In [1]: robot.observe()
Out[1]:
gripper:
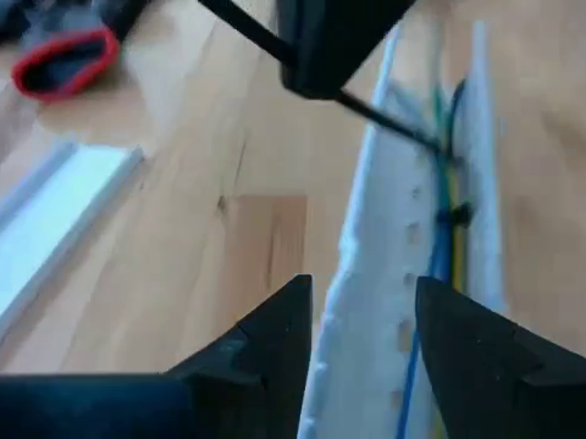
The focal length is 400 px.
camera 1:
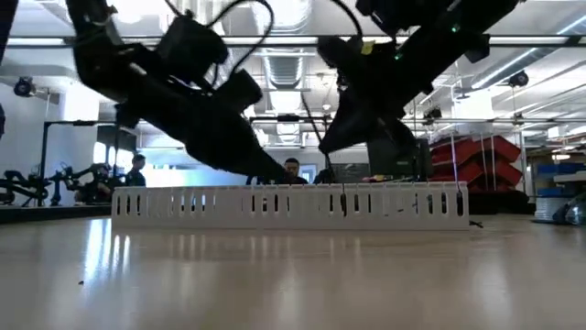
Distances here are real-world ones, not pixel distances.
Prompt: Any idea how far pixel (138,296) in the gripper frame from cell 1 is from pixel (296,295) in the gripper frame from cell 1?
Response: 12.1 centimetres

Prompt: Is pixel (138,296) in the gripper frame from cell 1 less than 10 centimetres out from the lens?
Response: no

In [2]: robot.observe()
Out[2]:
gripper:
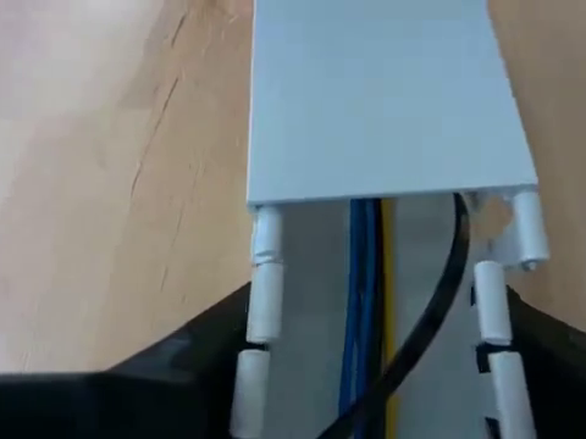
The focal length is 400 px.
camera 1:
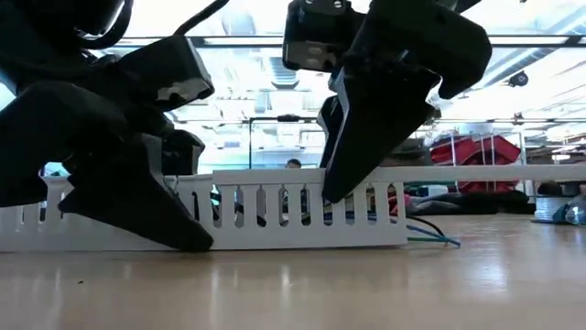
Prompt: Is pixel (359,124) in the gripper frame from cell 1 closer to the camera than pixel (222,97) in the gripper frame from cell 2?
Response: no

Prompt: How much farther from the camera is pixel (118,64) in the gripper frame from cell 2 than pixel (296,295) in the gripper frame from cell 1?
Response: 5.3 centimetres

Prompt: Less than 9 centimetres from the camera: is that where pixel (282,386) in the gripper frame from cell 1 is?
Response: yes

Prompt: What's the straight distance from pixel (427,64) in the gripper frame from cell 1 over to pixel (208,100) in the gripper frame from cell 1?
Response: 16.0 centimetres

